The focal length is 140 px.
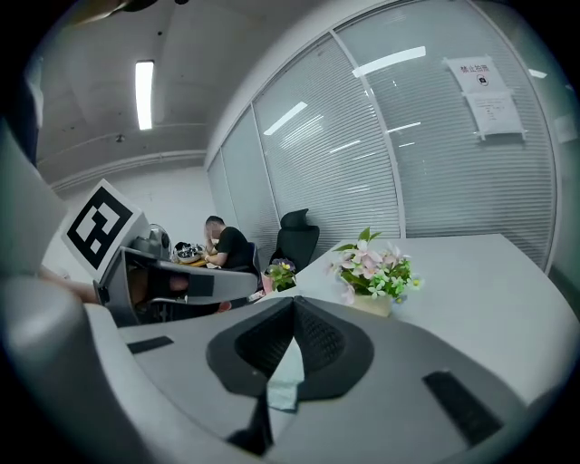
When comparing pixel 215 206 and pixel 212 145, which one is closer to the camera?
pixel 212 145

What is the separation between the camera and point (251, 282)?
13.6 cm

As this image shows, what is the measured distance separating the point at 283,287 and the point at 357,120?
39.05 inches

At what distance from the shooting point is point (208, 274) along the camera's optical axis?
10.7cm

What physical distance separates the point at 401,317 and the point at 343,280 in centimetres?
18.4

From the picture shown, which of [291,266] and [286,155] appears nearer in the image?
[291,266]

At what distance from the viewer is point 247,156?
151.3 cm

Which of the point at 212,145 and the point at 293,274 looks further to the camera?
the point at 212,145

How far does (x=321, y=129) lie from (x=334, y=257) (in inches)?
34.61

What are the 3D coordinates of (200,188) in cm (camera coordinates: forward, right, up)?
(272.1, -208.0, 96.8)

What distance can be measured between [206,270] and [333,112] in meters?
1.102

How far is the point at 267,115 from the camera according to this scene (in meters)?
1.122

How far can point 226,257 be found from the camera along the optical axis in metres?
1.188

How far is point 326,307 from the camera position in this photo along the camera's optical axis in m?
0.085

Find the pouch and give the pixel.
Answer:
[285, 381]

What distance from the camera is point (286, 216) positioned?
1.198 m

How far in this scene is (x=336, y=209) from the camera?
958 millimetres

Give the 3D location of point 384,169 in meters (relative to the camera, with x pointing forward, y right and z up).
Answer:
(0.667, 0.535, 0.356)
